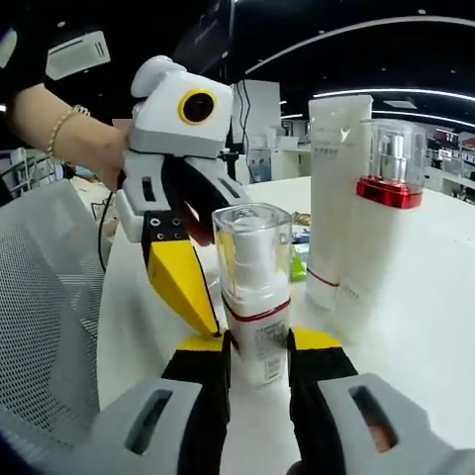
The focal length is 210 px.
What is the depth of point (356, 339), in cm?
14.4
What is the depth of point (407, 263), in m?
0.248
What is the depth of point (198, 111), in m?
0.123
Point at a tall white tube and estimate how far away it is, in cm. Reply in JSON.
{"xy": [338, 119], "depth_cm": 12.8}
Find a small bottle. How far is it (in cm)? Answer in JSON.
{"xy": [253, 232], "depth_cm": 7.3}
